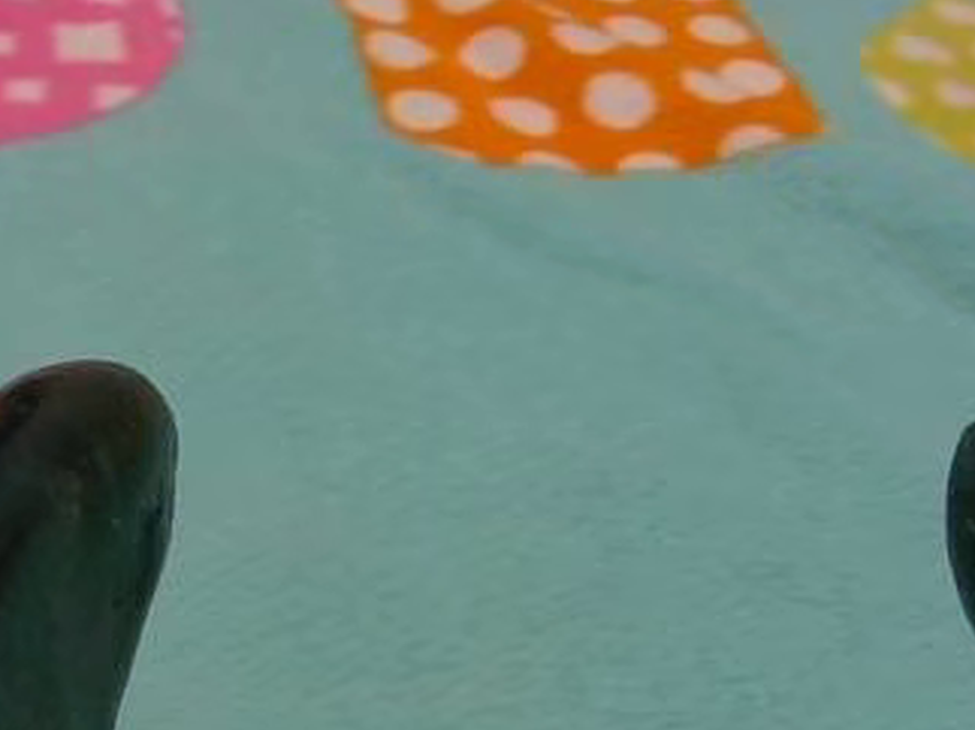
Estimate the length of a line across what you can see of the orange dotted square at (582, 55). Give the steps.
True size ≈ 13.2 cm
Opposite edges: (356, 32), (791, 77)
Size in pixels = √((791 − 356)² + (77 − 32)²) = 437 px
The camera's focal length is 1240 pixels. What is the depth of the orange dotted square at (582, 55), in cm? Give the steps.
Depth = focal length × true size ÷ size in pixels = 1240 × 13.2 ÷ 437 = 37.5 cm
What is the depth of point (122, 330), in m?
0.248
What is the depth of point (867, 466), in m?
0.258
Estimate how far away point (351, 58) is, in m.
0.339
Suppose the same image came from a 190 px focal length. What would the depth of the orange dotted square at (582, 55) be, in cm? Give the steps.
Depth = focal length × true size ÷ size in pixels = 190 × 13.2 ÷ 437 = 5.7 cm
